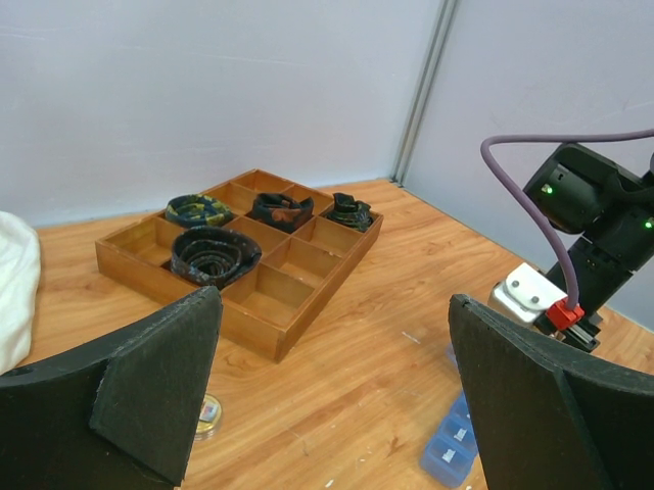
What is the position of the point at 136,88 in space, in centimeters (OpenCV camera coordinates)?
(-28.1, -22.9, 56.4)

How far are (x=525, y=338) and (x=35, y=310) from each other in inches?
19.41

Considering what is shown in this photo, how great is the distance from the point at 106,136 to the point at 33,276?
23.3 cm

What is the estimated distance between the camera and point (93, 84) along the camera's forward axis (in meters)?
0.528

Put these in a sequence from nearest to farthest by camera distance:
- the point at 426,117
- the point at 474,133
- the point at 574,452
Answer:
1. the point at 574,452
2. the point at 474,133
3. the point at 426,117

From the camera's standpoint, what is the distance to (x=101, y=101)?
1.788ft

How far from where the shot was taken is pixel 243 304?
0.491 metres

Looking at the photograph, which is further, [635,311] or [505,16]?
[505,16]

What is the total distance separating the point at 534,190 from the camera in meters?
0.377

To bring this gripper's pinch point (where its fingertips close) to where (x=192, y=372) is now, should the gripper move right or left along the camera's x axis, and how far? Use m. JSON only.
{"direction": "left", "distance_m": 0.042}

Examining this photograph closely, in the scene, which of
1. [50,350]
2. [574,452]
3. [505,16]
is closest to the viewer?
[574,452]

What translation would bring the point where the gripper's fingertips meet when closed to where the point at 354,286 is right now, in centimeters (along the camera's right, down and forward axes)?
(3.1, 3.6, 42.7)

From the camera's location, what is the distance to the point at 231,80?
0.647 metres

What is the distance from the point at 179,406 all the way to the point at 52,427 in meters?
0.052

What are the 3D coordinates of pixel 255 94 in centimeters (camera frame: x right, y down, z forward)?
(-13.4, -26.7, 68.8)

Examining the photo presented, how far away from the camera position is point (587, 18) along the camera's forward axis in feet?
2.253

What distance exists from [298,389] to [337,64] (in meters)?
0.615

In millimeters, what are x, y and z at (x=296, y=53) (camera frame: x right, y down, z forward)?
(-64, -343, 697)

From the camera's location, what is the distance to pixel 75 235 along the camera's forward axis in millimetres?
550

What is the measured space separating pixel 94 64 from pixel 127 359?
0.577m

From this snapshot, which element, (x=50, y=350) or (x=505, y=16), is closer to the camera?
(x=50, y=350)

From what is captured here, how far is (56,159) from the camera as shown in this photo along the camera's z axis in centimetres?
54.6

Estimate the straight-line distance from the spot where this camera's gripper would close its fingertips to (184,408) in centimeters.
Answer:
6.1

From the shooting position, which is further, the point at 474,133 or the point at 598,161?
the point at 474,133

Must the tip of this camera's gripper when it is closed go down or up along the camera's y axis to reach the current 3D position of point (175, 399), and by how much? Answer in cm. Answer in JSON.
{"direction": "down", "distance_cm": 2.3}

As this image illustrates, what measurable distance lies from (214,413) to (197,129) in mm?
468

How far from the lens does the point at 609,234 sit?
36.0 cm
